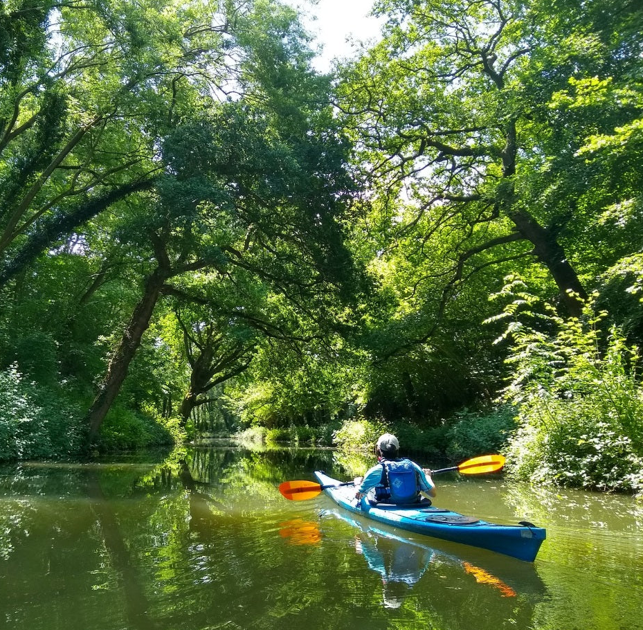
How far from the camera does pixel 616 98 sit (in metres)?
9.39

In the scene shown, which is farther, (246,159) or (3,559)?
(246,159)

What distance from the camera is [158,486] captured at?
32.0 feet

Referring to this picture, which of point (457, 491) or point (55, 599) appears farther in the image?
point (457, 491)

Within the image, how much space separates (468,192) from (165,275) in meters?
9.50

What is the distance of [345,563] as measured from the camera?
15.3 ft

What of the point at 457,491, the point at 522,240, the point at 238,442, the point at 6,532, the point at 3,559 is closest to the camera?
the point at 3,559

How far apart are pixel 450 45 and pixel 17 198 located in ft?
42.0

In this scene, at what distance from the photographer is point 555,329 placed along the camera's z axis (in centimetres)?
1411

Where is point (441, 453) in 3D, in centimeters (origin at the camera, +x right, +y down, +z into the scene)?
(354, 407, 1435)

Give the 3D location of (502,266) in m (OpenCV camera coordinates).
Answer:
(5.92, -1.57, 15.82)

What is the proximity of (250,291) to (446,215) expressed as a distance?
23.0 ft

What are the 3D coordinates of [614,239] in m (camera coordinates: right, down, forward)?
(7.73, -1.98, 12.78)

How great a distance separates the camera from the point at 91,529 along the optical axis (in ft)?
19.3

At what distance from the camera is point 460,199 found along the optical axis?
13.9 m

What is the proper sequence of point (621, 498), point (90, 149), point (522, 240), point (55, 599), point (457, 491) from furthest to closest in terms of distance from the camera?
point (522, 240)
point (90, 149)
point (457, 491)
point (621, 498)
point (55, 599)

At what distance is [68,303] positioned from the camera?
18.1 meters

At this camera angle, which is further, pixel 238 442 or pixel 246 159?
pixel 238 442

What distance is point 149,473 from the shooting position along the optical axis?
1174cm

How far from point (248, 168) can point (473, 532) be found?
27.7 feet

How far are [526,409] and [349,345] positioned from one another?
5.14m

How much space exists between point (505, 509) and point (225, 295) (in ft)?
32.4

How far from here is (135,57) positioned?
35.3 ft
